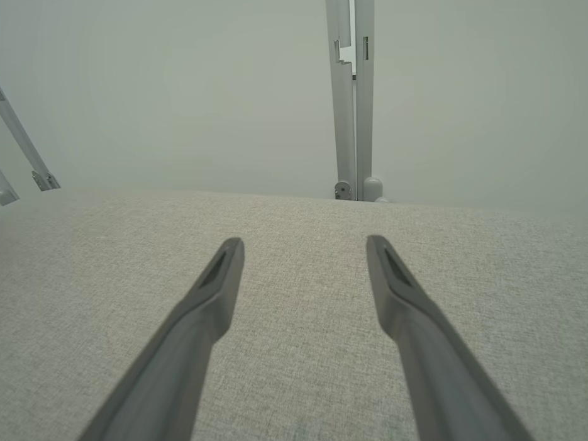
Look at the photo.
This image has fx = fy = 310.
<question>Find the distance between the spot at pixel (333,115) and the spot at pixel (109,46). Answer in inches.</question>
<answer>About 20.6 in.</answer>
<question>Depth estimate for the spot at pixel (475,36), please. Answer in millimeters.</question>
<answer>About 465 mm.</answer>
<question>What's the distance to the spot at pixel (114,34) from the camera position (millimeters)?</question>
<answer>About 649 mm.</answer>
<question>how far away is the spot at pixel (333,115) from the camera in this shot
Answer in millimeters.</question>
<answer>About 597 mm.</answer>
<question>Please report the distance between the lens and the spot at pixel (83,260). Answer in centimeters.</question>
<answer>About 31.4 cm.</answer>
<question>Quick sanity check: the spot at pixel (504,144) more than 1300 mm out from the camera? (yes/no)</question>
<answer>No.</answer>
